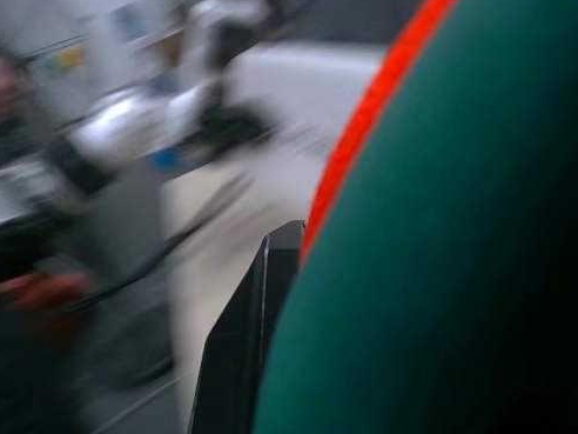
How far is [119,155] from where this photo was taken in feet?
1.396

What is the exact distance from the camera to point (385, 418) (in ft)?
0.178

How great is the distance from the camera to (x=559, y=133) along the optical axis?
0.048 metres

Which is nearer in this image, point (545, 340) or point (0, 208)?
point (545, 340)

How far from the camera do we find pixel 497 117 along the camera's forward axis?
4.9cm

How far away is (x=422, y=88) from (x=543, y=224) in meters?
0.020

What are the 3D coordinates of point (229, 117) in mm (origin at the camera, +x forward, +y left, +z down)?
(408, 52, -88)

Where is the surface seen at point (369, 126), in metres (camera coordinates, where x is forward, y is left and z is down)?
(0.060, -0.010, -0.012)

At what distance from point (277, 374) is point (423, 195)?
0.029 m

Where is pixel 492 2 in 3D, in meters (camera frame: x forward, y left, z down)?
(0.050, -0.022, -0.023)

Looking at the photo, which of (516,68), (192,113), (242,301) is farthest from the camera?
(192,113)

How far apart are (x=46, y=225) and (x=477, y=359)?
44.3cm

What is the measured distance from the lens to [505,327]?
0.175 feet

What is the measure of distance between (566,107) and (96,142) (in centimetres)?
42.7

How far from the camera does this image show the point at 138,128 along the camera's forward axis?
421 mm

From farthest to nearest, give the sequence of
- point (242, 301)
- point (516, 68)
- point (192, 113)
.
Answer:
point (192, 113), point (242, 301), point (516, 68)

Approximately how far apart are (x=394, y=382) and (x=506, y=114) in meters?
0.032

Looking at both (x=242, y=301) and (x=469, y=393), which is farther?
(x=242, y=301)

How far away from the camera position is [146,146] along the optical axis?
0.429m

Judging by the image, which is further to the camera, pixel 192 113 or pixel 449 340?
pixel 192 113

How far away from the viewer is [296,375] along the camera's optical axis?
58 mm

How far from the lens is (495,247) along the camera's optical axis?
5.1 cm

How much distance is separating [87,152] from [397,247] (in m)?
0.420
